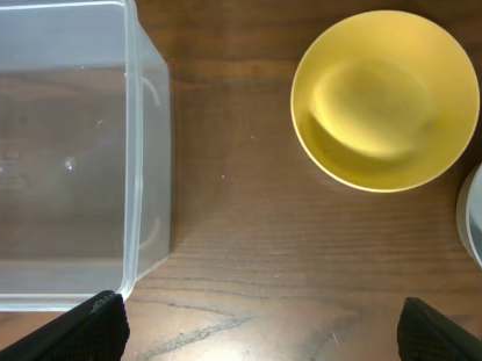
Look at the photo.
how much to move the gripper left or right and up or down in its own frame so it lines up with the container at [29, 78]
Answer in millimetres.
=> It's 193 millimetres to the left and 24 millimetres up in the gripper's frame.
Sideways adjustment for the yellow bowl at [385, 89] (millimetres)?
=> Something like 96 millimetres to the right.
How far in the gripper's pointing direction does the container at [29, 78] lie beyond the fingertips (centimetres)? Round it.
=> About 25 centimetres along the axis.
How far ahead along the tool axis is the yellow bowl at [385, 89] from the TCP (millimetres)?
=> Around 220 millimetres to go.
